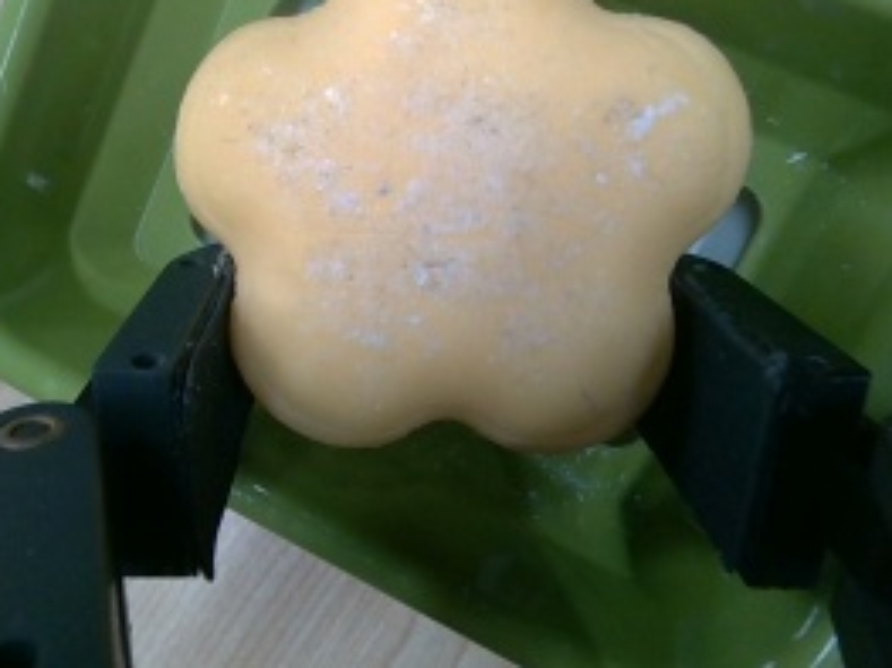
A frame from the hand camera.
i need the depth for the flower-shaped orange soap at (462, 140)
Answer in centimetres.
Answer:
Roughly 6.6 centimetres.
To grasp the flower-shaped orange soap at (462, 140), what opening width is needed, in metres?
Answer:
Roughly 0.053 metres.
